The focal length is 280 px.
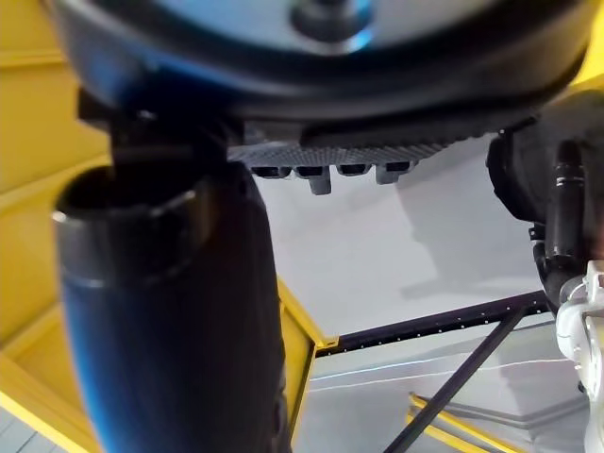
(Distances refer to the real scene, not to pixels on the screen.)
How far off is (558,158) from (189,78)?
31.6 cm

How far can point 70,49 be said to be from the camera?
4.4cm

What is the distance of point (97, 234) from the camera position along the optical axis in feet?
0.12

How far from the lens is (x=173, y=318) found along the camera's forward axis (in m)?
0.04

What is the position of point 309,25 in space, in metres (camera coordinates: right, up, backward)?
(0.000, 0.033, -0.044)

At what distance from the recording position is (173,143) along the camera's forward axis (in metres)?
0.05

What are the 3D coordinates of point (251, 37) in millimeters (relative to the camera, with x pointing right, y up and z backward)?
(-9, 31, -45)

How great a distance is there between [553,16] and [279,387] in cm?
8.4

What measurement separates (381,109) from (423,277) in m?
0.78

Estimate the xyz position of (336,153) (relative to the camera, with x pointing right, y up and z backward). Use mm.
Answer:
(7, 20, -69)

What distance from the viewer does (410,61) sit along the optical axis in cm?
4.6

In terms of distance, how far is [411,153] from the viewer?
7.4cm

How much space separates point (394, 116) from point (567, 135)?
0.965ft

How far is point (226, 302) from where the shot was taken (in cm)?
4.6

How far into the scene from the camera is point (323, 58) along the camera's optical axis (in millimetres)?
46

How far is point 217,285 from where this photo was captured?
45 millimetres
